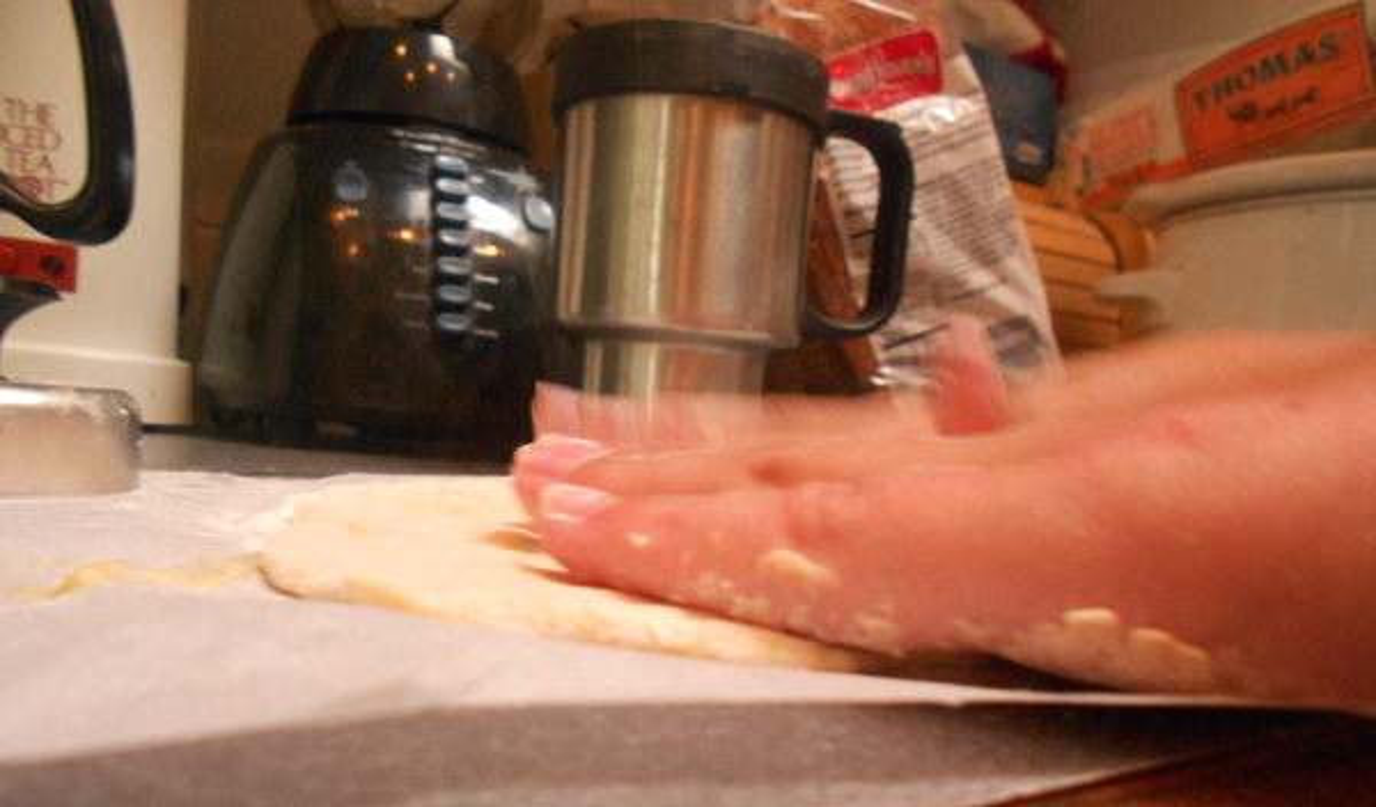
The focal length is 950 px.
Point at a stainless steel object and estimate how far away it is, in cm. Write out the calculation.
Position in the image: (702, 205)
Endpoints: (693, 21), (702, 388)
Span in the image = √((702 − 693)² + (388 − 21)²) = 367 px
True span ≈ 12.5 cm
Distance = focal length × true span ÷ span in the image = 950 × 12.5 ÷ 367 = 32.4 cm
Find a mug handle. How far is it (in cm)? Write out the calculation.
Position in the image: (884, 228)
Endpoints: (861, 335), (886, 122)
Span in the image = √((886 − 861)² + (335 − 122)²) = 214 px
True span ≈ 8.4 cm
Distance = focal length × true span ÷ span in the image = 950 × 8.4 ÷ 214 = 37.3 cm
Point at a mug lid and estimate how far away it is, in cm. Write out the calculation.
Position in the image: (693, 65)
Endpoints: (560, 56), (829, 76)
Span in the image = √((829 − 560)² + (76 − 56)²) = 270 px
True span ≈ 8.8 cm
Distance = focal length × true span ÷ span in the image = 950 × 8.8 ÷ 270 = 31.0 cm
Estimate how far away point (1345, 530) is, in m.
0.125
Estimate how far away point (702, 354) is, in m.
0.328
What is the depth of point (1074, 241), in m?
0.520
